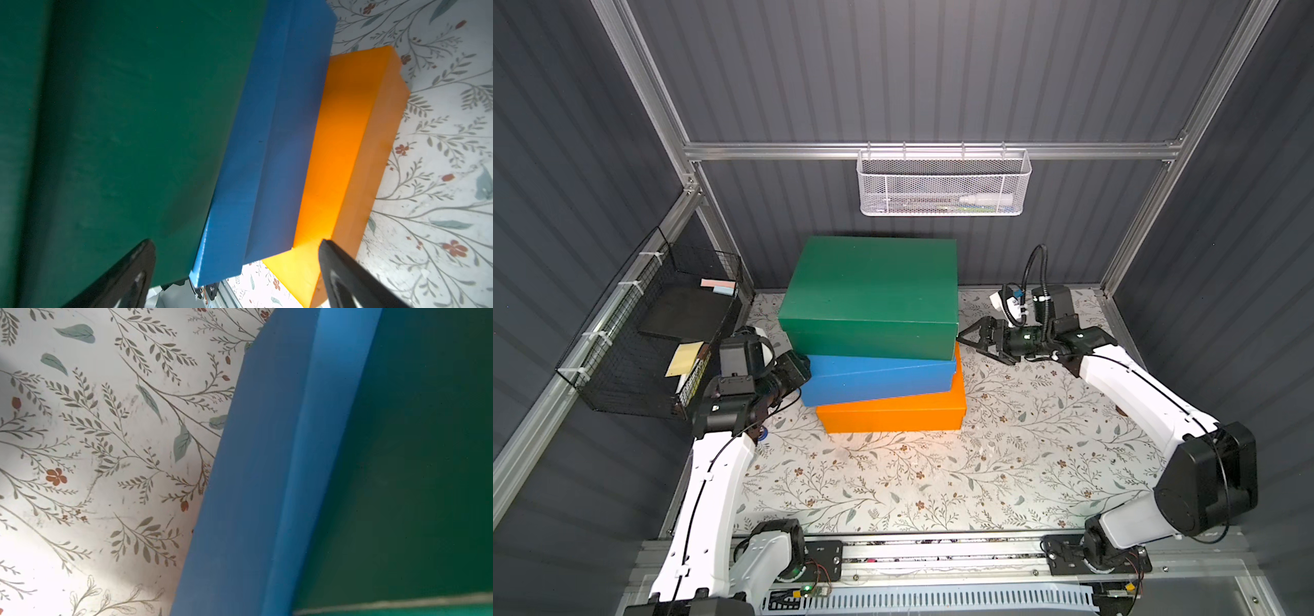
The scene depth at pixel <101, 387> is 0.342 metres.
Between pixel <50, 353> and pixel <24, 496>, the one more in the foreground is pixel <24, 496>.
Looking at pixel <17, 376> and pixel <265, 549>, the one further back is pixel <17, 376>.
Pixel <5, 382> lies at a distance from pixel <24, 496> of about 0.092 metres.
The actual distance between pixel <116, 382> and pixel <50, 353> is close to 0.054 metres.
From the look of it, pixel <5, 382> is 0.307 metres from the camera.
